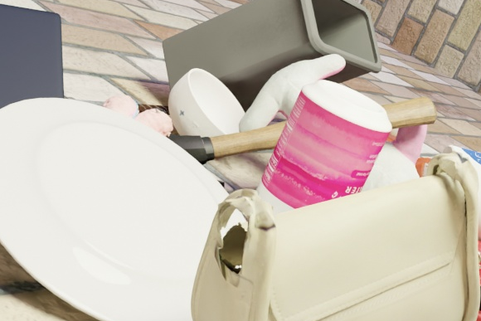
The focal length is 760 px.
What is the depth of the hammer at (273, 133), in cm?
78.9
